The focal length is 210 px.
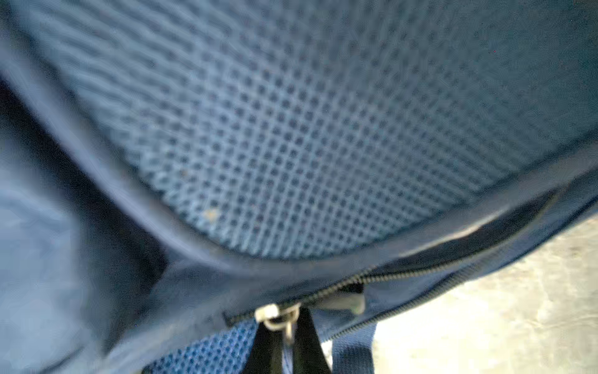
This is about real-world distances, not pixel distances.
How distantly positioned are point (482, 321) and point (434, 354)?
0.034 metres

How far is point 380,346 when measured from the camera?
130 mm

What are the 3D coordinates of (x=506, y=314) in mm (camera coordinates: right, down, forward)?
(130, 70, 123)

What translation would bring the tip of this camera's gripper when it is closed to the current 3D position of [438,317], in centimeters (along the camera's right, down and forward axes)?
(9.2, 2.3, 3.1)

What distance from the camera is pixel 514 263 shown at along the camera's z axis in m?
0.116

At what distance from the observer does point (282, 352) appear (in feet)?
0.246

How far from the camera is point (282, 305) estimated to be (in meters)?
0.080

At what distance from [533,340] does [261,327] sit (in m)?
0.170

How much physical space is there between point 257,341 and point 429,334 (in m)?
0.120

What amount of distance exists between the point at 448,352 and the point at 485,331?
25 millimetres

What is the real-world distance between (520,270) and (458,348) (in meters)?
0.057

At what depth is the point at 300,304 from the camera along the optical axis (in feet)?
0.269

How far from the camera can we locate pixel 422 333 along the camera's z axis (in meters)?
0.128

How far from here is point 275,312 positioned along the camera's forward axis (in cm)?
7.8

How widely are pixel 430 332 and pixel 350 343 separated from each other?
0.049 m

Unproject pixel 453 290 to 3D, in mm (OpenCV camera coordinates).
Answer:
(97, 57, 122)

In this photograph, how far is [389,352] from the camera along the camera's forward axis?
0.430ft

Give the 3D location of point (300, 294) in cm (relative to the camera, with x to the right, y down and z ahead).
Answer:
(0.5, 3.9, 8.2)

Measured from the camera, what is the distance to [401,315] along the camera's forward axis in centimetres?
12.6
